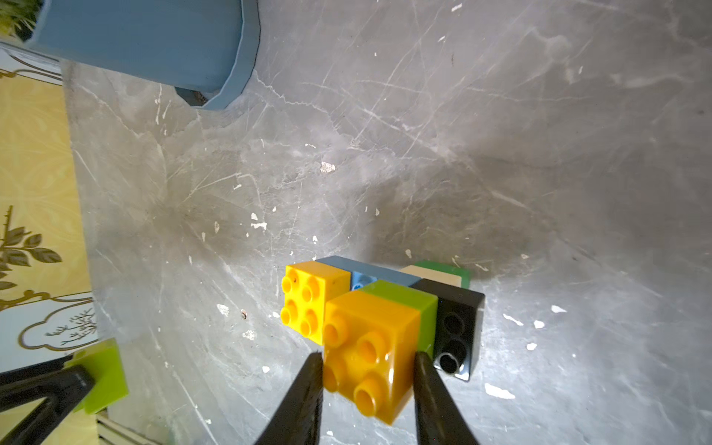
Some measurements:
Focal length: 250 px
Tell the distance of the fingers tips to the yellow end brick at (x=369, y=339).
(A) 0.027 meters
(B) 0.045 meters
(A) 0.027 meters
